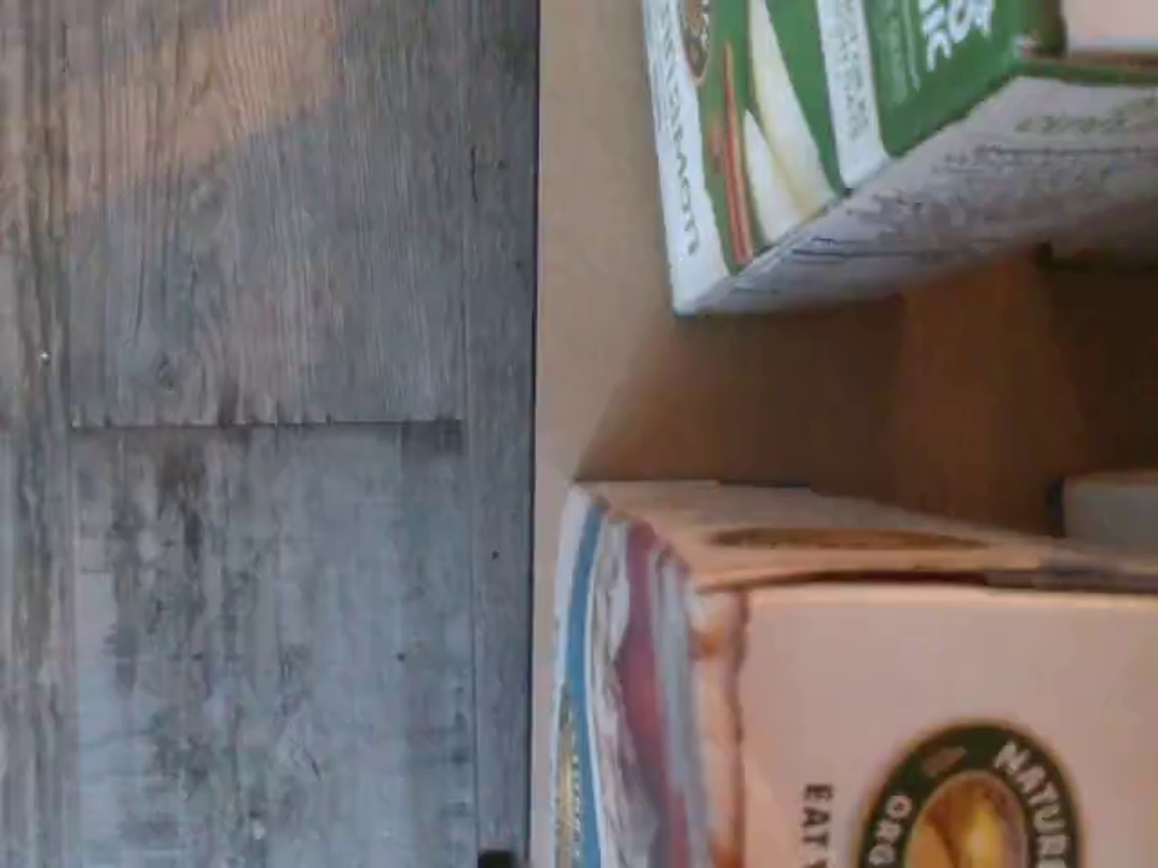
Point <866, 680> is 11 in above the floor.
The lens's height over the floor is 15 in.
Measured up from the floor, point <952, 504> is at 3 in.
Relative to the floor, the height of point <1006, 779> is 11 in.
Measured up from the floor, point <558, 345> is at 3 in.
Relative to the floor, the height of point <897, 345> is 3 in.
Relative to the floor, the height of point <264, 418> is 0 in.
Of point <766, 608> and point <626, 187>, point <626, 187> is lower.
